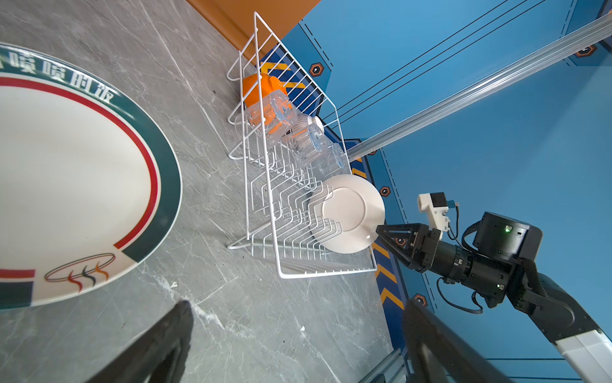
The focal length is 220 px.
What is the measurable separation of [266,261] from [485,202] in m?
0.756

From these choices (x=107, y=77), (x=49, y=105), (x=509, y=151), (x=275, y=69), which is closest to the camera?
(x=49, y=105)

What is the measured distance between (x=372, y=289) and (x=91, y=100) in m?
0.776

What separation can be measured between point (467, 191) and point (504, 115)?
0.278 meters

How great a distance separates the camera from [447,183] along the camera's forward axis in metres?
0.809

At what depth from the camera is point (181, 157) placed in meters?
0.309

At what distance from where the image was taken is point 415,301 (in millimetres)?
95

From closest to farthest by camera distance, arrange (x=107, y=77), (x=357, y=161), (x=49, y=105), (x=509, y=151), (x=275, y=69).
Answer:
1. (x=49, y=105)
2. (x=107, y=77)
3. (x=275, y=69)
4. (x=509, y=151)
5. (x=357, y=161)

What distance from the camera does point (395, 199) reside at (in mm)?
897

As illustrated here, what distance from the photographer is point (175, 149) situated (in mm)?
306

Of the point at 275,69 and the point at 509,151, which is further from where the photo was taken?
the point at 509,151

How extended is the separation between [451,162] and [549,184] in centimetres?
25.1

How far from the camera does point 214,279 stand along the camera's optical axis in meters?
0.290

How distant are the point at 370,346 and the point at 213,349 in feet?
1.567

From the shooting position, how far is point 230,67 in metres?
0.441

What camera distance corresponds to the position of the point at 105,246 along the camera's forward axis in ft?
0.622

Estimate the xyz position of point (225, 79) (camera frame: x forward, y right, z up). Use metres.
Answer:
(0.453, -0.171, 0.221)

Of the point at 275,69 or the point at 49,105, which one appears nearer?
the point at 49,105

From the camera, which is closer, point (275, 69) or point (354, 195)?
point (354, 195)

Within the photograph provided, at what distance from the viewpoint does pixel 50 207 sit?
0.592 ft

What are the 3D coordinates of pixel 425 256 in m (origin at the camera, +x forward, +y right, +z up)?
(0.378, 0.203, -0.104)

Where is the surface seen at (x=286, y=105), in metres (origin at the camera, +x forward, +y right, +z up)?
(0.386, -0.036, 0.145)

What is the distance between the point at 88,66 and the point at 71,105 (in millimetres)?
78
